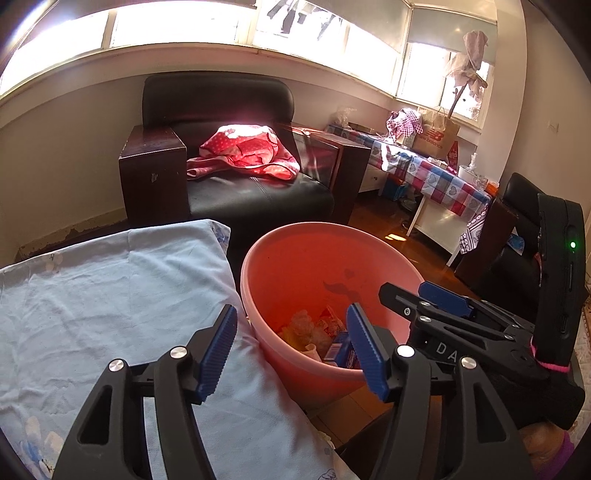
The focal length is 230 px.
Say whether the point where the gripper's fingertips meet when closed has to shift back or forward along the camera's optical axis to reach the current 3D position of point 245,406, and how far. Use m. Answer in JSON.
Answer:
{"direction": "forward", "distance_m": 0.021}

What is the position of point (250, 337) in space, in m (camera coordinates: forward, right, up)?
(0.204, -0.041, -0.082)

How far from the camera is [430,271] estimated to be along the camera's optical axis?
1.169 meters

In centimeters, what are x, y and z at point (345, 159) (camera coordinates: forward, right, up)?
(80.4, 20.0, 34.9)

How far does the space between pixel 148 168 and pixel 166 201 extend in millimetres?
106

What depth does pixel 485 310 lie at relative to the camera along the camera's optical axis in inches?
5.14

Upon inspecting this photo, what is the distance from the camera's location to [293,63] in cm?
106.3

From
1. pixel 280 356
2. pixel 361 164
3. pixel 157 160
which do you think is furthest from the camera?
pixel 361 164

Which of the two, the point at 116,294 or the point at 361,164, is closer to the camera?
the point at 116,294

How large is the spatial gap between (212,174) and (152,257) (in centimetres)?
60.8

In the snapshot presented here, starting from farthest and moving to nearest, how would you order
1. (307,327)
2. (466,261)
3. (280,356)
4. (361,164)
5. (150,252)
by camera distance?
(466,261), (361,164), (307,327), (150,252), (280,356)

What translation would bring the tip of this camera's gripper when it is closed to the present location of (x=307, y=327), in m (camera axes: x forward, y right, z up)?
(0.216, 0.023, -0.087)

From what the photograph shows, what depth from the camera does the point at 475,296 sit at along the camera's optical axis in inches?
40.50

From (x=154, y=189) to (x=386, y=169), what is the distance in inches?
54.17

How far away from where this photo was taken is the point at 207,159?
768mm

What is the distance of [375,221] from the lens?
5.011 ft

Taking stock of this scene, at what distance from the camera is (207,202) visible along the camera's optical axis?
25.29 inches

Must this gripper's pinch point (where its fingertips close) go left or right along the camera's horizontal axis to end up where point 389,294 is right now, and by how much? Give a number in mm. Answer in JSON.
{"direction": "right", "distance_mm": 73}

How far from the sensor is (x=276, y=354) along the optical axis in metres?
0.179

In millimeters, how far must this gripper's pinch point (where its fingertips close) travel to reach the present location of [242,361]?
92

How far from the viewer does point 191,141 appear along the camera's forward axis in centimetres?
81.8

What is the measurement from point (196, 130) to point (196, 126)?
2.0 cm

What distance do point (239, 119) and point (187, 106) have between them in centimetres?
27.7

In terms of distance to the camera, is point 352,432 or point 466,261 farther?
point 466,261

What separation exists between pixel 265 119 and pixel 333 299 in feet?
3.376

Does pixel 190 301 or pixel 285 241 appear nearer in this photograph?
pixel 190 301

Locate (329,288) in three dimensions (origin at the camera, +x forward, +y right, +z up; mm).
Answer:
(383, 62, -64)
